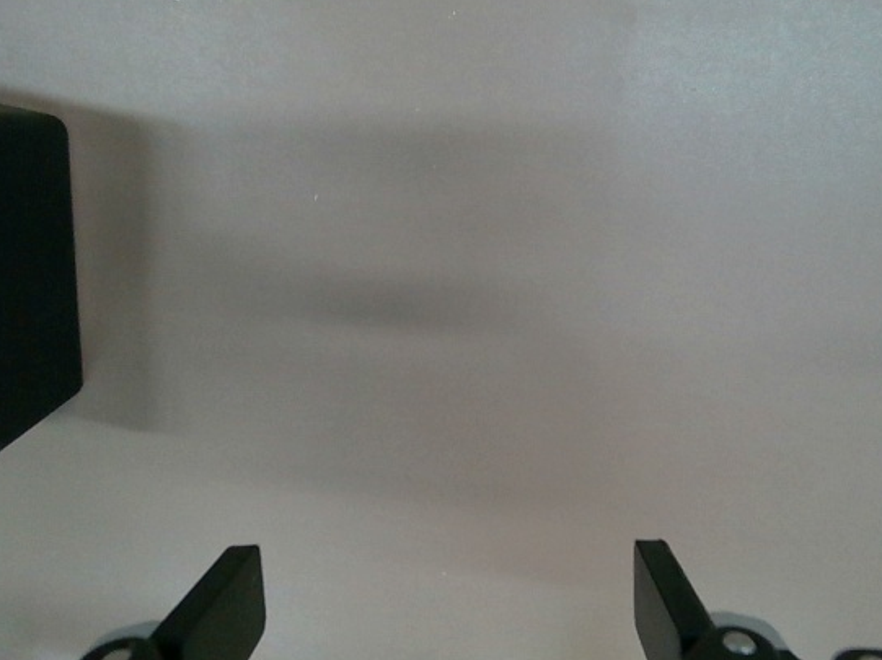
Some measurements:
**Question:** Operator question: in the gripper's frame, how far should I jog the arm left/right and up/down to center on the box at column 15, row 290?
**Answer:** Left: 305 millimeters, up: 52 millimeters.

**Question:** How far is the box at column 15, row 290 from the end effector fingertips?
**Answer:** 406 millimeters.

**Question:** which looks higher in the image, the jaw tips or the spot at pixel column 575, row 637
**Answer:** The jaw tips.

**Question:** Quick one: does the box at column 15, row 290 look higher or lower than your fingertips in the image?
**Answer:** Higher.

